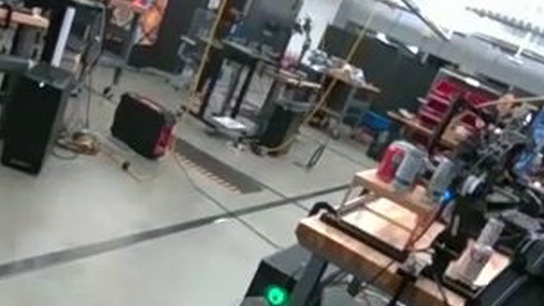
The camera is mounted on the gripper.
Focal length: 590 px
[request] does pixel (200, 29) exceed 10 metres in distance from the camera
[reply] no
[request] does pixel (141, 170) exceed 9 metres in distance from the camera
[reply] no
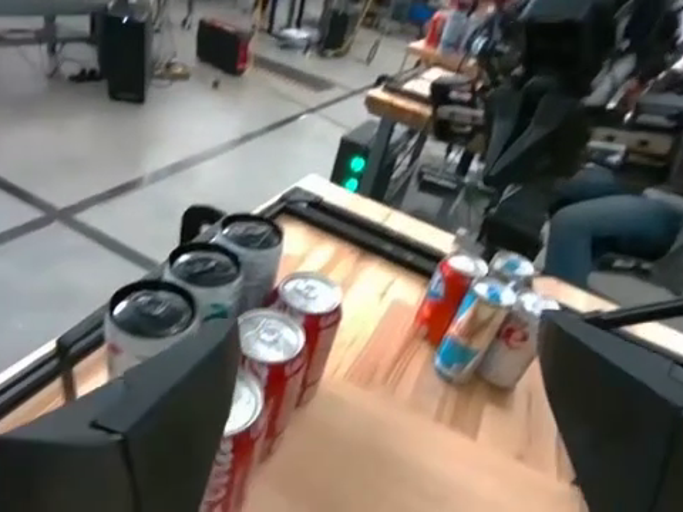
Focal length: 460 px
[request] does pixel (41, 137) exceed 5 metres in distance from the camera
[reply] no
[request] does pixel (599, 394) exceed 0.2 metres in distance from the camera
[reply] no
